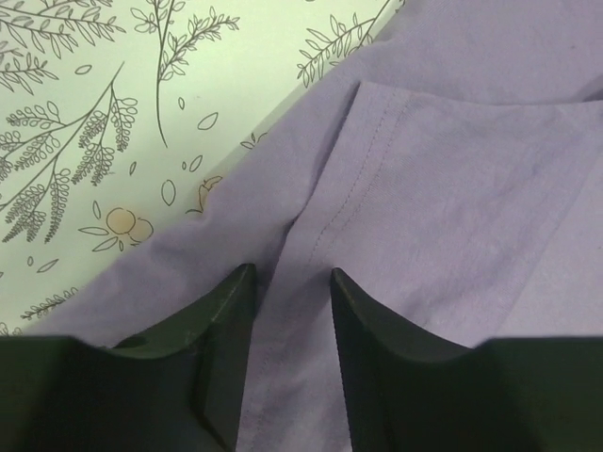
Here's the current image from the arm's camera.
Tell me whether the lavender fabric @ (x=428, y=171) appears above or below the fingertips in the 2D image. above
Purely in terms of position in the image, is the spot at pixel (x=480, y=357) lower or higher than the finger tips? lower
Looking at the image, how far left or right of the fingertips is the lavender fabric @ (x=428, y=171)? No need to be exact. 5 cm right
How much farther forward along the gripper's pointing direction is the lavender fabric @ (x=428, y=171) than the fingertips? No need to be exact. 3 cm
